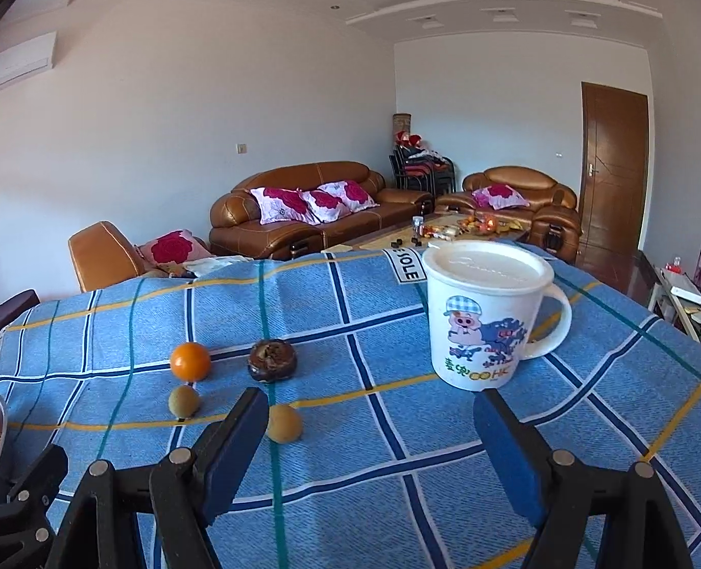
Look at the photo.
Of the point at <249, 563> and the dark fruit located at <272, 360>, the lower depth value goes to the point at <249, 563>.
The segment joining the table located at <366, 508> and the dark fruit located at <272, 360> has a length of 0.141 meters.
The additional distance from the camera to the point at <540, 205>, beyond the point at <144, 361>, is 2.485 meters.
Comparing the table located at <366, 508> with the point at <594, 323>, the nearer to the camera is the table located at <366, 508>.
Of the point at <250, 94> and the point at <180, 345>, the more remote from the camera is the point at <250, 94>.
